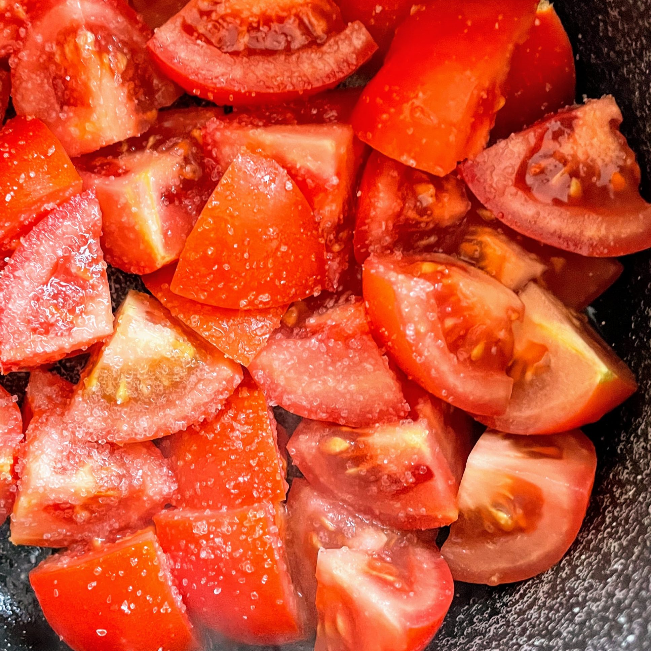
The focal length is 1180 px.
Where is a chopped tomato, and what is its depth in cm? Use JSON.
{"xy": [260, 33], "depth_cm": 25.6}
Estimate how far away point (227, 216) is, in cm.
24.8
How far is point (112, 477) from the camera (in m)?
0.261
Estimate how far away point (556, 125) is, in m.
0.253
